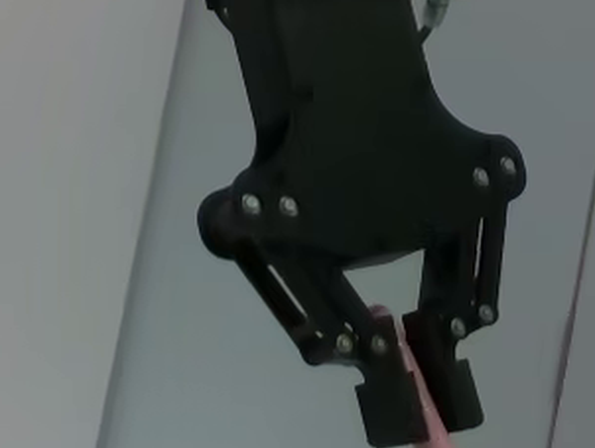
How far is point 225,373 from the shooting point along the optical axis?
0.851 metres

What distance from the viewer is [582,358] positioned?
0.673 metres

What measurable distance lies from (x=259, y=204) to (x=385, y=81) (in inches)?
1.90

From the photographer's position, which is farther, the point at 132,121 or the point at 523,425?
the point at 132,121

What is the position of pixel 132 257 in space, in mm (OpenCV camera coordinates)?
(-129, 26, 933)

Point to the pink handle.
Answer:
(432, 443)

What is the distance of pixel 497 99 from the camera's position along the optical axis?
742 millimetres

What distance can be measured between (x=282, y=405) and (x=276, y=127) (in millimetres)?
520

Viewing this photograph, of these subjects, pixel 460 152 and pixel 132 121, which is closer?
pixel 460 152

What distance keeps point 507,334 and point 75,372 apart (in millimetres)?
356

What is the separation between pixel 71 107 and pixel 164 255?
0.132 metres

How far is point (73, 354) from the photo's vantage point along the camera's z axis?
90.0cm

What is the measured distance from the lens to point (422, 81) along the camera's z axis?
321 mm

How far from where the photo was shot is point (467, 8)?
770 mm

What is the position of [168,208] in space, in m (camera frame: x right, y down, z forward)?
(-0.100, -0.012, 0.925)

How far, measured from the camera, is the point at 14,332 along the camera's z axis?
862 millimetres

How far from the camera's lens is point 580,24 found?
2.340 feet

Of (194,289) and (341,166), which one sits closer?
(341,166)
